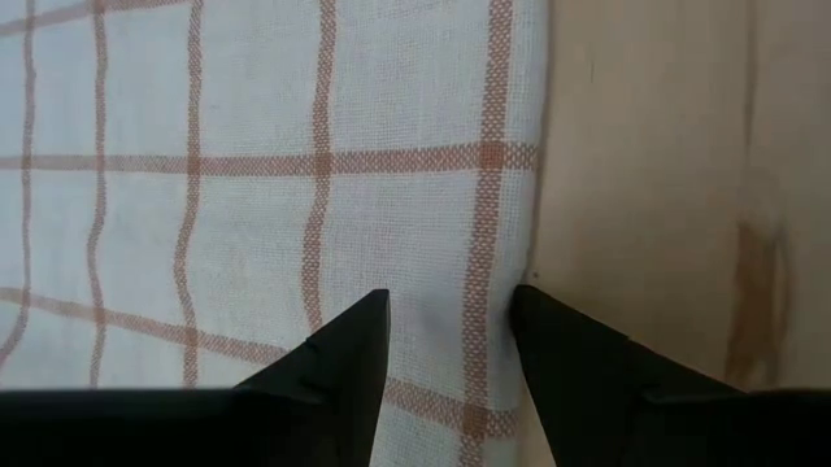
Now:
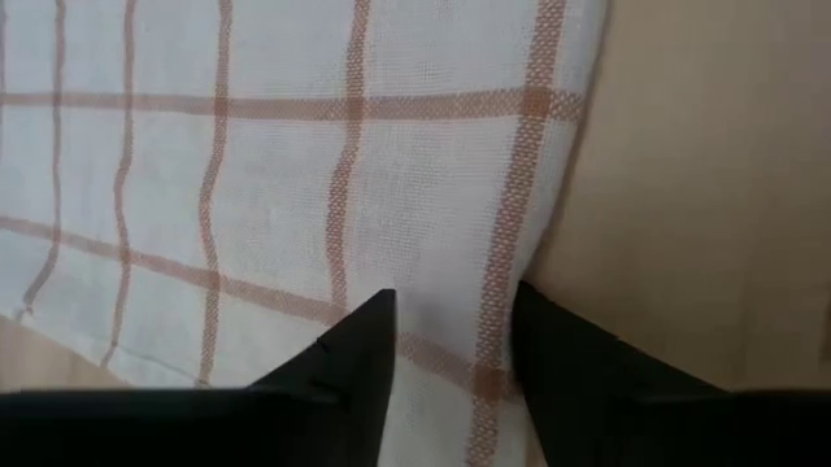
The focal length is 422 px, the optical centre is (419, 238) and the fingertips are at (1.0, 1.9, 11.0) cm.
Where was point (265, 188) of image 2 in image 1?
[240, 243]
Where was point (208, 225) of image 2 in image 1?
[183, 281]
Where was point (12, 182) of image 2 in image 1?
out of view
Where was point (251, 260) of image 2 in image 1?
[229, 314]
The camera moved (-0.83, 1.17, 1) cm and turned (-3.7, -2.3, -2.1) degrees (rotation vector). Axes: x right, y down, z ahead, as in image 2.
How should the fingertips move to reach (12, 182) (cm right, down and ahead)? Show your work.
Match in image 1: out of view, so can't triangulate
Depth ≈ 21.5 cm
Right of the camera ≈ -21.0 cm
Down from the camera ≈ -2.9 cm
From the fingertips = (right, down, depth) - fingertips = (-21.0, -2.9, 21.5) - (1.0, 1.9, 11.0) = (-22.0, -4.8, 10.5) cm
Between the fingers? no
